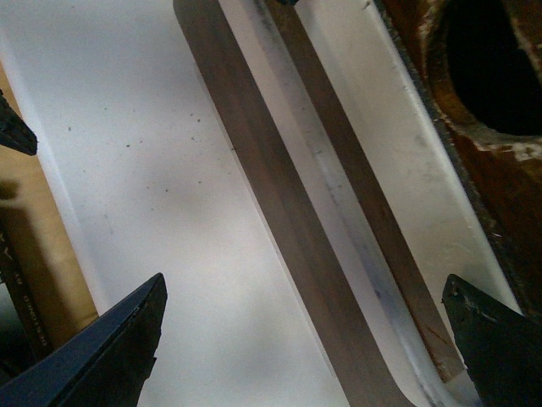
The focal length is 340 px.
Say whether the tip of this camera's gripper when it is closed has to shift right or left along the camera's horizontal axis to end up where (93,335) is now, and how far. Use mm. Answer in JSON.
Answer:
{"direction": "left", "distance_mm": 46}

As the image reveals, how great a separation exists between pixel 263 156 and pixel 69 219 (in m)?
0.137

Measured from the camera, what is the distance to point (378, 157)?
0.366 ft

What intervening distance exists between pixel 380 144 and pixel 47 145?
0.731ft

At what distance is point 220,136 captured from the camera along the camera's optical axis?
10.43 inches

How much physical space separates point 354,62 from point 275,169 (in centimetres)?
10.2

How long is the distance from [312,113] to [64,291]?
3.288 ft

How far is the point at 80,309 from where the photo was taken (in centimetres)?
89.2

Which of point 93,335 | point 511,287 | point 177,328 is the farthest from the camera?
point 177,328

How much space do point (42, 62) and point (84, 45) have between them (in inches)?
1.22

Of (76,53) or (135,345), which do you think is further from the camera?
(76,53)

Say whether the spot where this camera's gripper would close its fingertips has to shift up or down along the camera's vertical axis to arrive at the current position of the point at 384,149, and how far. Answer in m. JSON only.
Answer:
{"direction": "up", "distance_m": 0.041}

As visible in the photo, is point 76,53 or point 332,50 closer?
point 332,50

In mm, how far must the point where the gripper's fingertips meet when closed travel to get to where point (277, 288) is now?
160

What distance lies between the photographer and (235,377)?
0.234 metres

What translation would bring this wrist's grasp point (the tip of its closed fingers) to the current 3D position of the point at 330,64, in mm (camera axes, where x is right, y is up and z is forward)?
(12, 71, 12)

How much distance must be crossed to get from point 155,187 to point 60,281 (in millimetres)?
828

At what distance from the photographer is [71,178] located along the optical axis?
0.743 ft

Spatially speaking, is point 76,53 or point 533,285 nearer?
point 533,285

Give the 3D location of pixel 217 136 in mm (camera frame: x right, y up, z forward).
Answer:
(-42, 56, 264)

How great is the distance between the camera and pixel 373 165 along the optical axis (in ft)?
0.377

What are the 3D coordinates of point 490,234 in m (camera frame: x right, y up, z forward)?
(0.061, -0.007, 0.092)

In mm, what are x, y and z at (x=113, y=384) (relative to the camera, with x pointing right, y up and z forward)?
(-34, -39, 73)

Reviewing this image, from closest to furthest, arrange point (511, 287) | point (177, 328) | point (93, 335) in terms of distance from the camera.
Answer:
point (93, 335), point (511, 287), point (177, 328)

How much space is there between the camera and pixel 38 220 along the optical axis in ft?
2.941

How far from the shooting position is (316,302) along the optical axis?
228mm

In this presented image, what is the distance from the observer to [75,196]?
225 mm
